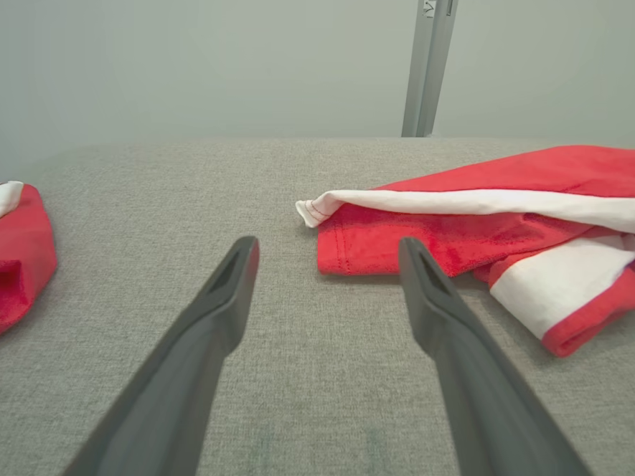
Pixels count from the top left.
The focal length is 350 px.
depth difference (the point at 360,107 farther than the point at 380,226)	0.434 metres.
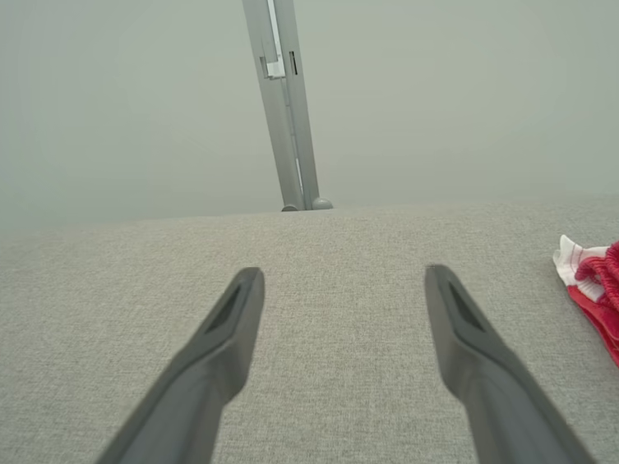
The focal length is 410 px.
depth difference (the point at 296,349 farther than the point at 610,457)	0.077 metres.
